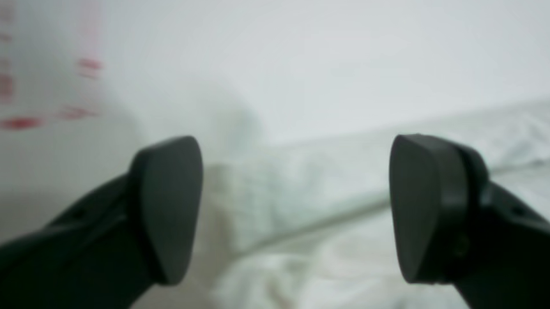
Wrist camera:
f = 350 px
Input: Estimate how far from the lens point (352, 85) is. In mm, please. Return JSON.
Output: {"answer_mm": 225}
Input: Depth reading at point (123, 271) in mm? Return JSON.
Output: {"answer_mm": 80}
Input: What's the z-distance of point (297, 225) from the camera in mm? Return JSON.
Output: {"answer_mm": 215}
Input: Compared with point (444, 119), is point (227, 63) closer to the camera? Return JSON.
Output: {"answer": false}
